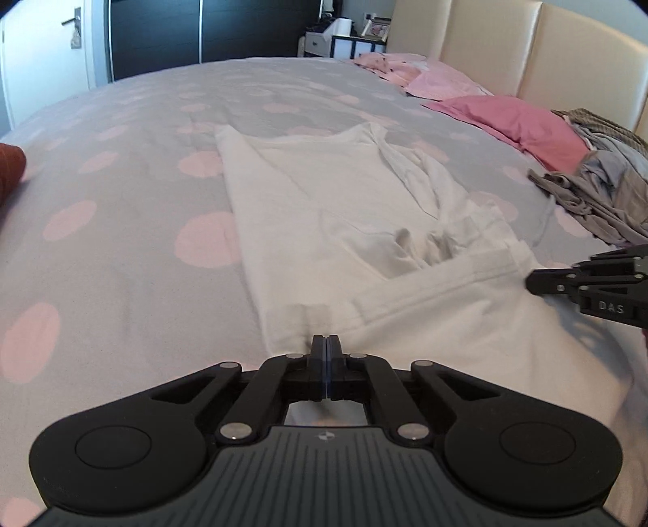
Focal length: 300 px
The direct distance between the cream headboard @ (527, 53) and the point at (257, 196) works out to 117.7 centimeters.
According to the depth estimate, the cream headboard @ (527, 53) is 70.8 centimeters from the camera.
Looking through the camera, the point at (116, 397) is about 13.9 centimeters away.
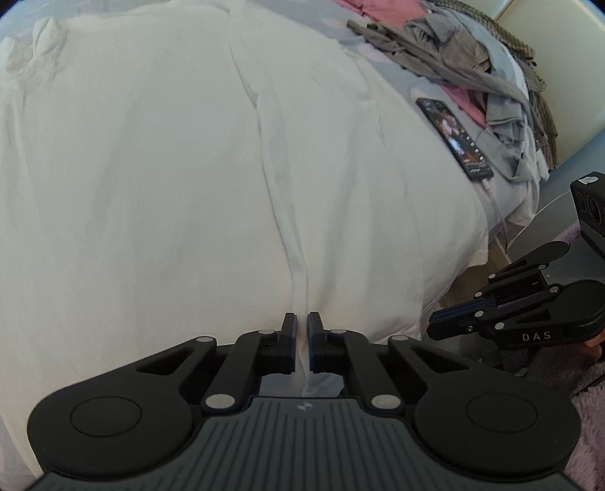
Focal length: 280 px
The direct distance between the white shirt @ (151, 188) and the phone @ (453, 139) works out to 39.6 centimeters.
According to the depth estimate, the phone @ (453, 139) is 35.4 centimeters from the camera.
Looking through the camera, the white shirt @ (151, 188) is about 18.1 centimeters away.
